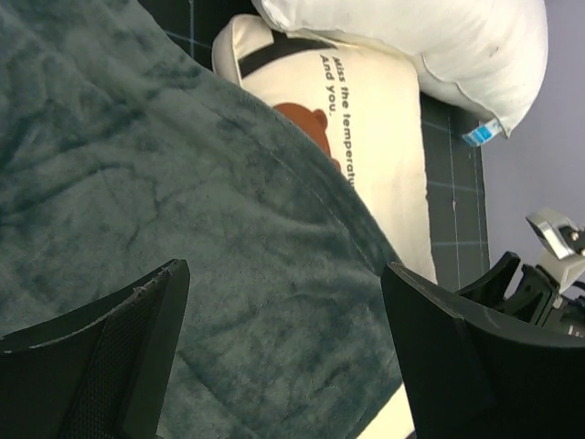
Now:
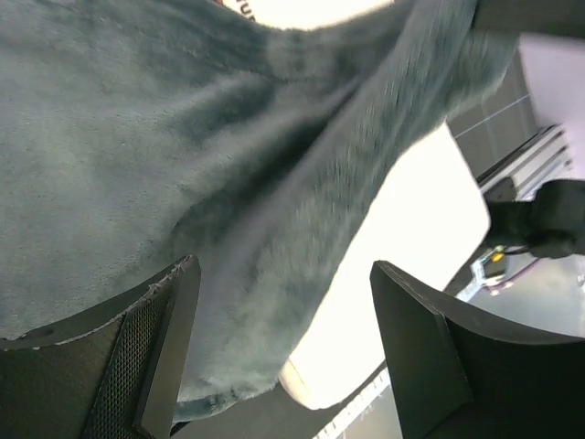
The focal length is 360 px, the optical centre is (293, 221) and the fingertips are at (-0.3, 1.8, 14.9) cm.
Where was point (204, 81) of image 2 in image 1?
[320, 219]
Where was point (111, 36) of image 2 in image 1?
[284, 173]
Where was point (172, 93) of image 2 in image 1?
[299, 218]
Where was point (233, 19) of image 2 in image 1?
[348, 190]
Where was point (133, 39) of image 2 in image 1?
[293, 180]
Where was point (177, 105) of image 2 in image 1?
[301, 226]
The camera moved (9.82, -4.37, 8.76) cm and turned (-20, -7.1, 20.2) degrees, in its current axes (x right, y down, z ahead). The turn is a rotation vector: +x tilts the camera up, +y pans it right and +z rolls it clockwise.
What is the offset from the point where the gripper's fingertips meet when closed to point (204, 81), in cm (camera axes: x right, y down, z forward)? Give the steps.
Match in image 1: (320, 219)
Lens distortion: small
Without the rotation = (320, 219) rotated by (20, 7.1, -20.2) degrees = (343, 70)
Disparity in x = 343 - 204 = 139 px
Pixels from centre = 343 - 293 = 50 px
Depth = (focal length · move right - pixels from centre · move ahead) / disparity = (360 · 9.82 - 50 · 8.76) / 139 = (3535.2 - 438) / 139 = 3097.2 / 139 = 22.3 cm
Right of the camera = (x - centre x) · depth / focal length = (204 - 293) · 22.3 / 360 = -5.5 cm
Down from the camera = (y - centre y) · depth / focal length = (81 - 221) · 22.3 / 360 = -8.7 cm
Offset = (right, down, depth) - fingertips = (-5.5, -8.7, 22.3) - (-0.3, 1.8, 14.9) = (-5.2, -10.5, 7.4) cm
Between the fingers? no
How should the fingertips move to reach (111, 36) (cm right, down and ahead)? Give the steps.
Match in image 1: (284, 173)
Lens distortion: small
Without the rotation = (284, 173) rotated by (20, 7.1, -20.2) degrees = (288, 34)
Disparity in x = 288 - 111 = 177 px
Pixels from centre = 288 - 293 = -5 px
Depth = (focal length · move right - pixels from centre · move ahead) / disparity = (360 · 9.82 - (-5) · 8.76) / 177 = (3535.2 - (-43.8)) / 177 = 3579 / 177 = 20.2 cm
Right of the camera = (x - centre x) · depth / focal length = (111 - 293) · 20.2 / 360 = -10.2 cm
Down from the camera = (y - centre y) · depth / focal length = (36 - 221) · 20.2 / 360 = -10.4 cm
Offset = (right, down, depth) - fingertips = (-10.2, -10.4, 20.2) - (-0.3, 1.8, 14.9) = (-9.9, -12.2, 5.3) cm
Between the fingers? no
